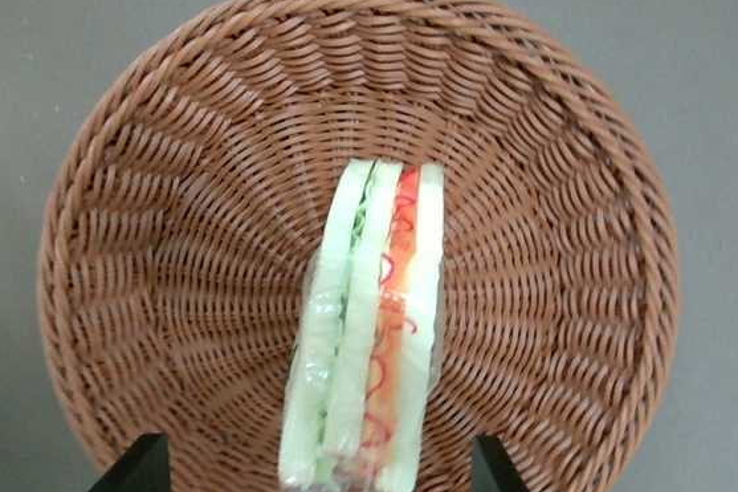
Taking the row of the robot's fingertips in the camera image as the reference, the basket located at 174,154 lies above it.
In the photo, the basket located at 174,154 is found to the left of the gripper.
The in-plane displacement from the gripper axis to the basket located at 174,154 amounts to 8 centimetres to the left and 10 centimetres up.
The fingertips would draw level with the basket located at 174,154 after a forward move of 11 centimetres.
